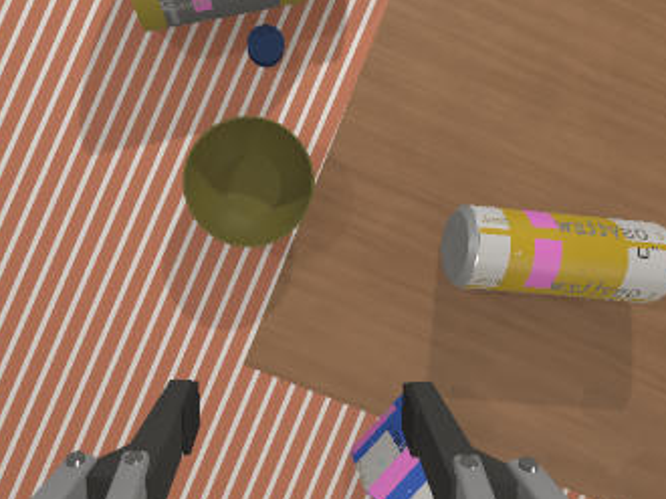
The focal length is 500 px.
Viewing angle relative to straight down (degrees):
9°
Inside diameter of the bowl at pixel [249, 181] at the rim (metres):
0.078 meters
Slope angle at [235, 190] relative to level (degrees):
0°
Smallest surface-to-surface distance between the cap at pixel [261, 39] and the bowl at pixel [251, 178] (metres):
0.044 meters
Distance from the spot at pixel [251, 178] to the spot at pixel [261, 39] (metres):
0.092 meters
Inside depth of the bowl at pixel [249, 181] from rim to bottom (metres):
0.028 meters
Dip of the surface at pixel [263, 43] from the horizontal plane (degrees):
0°
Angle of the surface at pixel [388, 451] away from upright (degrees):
1°
